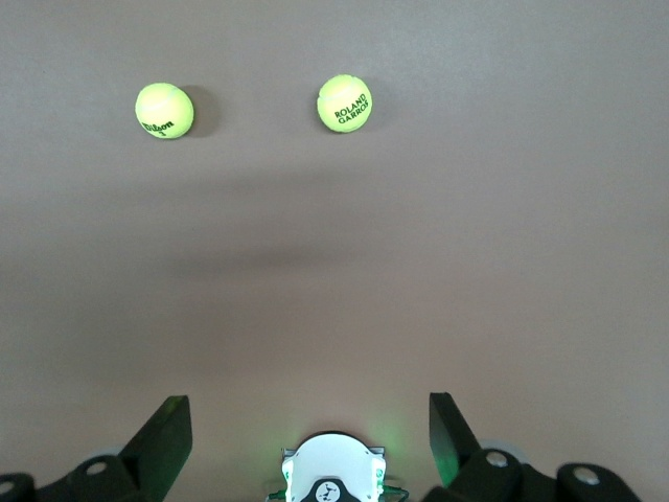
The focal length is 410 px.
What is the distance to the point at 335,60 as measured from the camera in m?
0.520

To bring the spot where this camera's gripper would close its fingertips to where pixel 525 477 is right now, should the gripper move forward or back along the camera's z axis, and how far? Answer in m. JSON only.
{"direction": "back", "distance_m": 0.064}

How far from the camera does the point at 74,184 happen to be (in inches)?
22.91

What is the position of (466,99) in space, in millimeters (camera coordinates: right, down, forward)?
(171, -201, 529)

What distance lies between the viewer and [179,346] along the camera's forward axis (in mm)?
665

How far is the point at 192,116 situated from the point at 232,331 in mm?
330

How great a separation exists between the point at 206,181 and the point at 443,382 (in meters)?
0.493

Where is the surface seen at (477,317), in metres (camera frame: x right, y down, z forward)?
(0.219, 0.101, 0.632)

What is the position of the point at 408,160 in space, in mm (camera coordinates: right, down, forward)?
(98, -127, 558)

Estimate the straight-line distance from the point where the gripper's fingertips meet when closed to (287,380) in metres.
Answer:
0.544

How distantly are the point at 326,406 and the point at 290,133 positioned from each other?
17.85 inches

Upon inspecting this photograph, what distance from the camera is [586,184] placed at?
55.9cm

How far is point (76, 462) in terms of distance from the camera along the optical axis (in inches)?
29.74

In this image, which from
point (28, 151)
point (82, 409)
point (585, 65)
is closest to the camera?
point (585, 65)

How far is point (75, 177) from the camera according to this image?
578 mm

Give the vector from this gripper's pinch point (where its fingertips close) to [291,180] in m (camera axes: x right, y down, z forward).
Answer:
(-0.054, -0.162, 0.408)

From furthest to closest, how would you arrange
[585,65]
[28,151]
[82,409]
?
1. [82,409]
2. [28,151]
3. [585,65]

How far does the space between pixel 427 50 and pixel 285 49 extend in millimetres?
180

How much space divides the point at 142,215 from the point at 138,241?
0.041m

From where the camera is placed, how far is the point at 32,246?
0.614 m

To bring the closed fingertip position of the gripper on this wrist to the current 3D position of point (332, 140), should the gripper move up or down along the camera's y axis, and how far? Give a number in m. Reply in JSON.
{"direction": "up", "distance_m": 0.213}

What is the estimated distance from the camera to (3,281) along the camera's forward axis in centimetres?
63.5

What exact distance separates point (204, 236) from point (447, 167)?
366 mm

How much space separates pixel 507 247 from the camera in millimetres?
593

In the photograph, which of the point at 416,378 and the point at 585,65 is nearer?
the point at 585,65

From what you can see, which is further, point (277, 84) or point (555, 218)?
point (555, 218)
